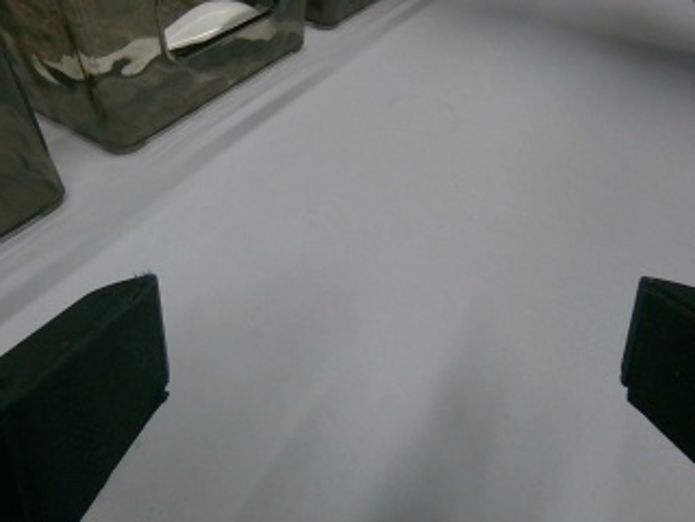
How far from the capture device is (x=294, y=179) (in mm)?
215

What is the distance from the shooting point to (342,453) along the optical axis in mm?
137

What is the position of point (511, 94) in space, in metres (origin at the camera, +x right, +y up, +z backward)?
(0.100, 0.101, -0.285)

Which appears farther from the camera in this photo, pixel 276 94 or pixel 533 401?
pixel 276 94

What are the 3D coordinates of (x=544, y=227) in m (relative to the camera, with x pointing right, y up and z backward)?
(0.088, 0.015, -0.209)

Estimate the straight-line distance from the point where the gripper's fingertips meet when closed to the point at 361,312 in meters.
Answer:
0.06

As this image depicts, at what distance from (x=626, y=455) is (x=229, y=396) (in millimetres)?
124

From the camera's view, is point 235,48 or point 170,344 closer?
point 170,344

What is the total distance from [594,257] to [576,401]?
0.07 m

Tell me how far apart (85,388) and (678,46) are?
0.45 m

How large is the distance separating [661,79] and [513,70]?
10.7 cm

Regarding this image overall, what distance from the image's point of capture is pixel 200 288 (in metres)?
0.17

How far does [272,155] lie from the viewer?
225 mm

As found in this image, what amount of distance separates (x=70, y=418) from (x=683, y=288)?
0.09 m

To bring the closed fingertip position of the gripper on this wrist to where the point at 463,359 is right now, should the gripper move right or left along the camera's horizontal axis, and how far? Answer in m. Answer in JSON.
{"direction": "right", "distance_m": 0.029}

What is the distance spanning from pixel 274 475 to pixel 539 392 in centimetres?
8.9

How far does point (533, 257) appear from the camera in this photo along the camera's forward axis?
196 mm

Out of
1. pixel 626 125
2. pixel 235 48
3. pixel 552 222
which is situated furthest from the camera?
pixel 626 125

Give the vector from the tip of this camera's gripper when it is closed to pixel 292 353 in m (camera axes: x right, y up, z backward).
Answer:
(-0.029, -0.023, -0.043)

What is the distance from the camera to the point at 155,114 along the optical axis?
0.702 ft

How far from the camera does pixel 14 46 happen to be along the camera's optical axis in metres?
0.20

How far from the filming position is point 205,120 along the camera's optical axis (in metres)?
0.24

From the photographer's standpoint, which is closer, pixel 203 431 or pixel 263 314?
pixel 203 431

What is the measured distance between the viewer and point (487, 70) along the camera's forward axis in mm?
302

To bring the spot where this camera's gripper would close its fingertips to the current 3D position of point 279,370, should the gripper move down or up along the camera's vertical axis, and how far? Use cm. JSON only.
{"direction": "down", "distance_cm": 2.8}

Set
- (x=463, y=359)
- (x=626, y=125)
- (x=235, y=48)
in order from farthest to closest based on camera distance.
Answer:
(x=626, y=125) → (x=235, y=48) → (x=463, y=359)

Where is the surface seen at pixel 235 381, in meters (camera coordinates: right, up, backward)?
(-0.035, -0.038, -0.149)
